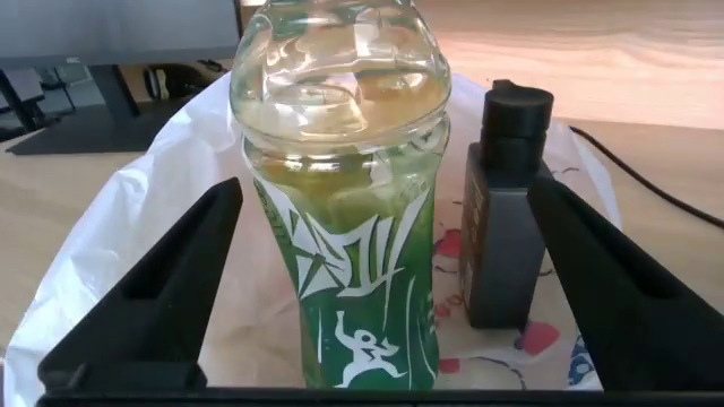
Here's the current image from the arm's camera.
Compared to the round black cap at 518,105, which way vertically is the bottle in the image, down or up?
down
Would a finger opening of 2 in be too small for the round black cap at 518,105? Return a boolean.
False
